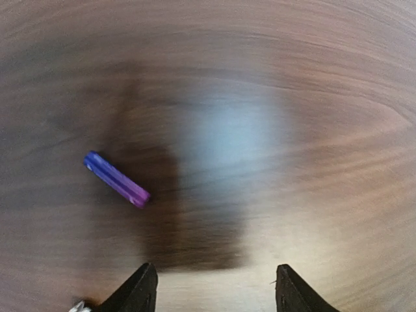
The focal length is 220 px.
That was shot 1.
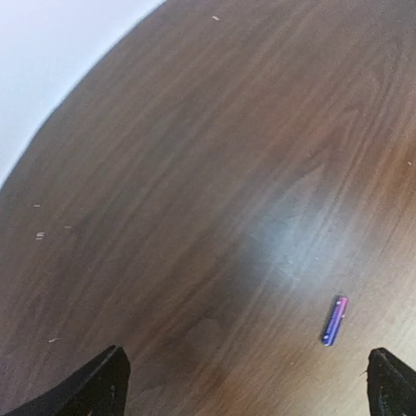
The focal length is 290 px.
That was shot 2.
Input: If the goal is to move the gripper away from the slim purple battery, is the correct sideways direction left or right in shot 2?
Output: left
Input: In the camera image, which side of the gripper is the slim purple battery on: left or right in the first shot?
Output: left
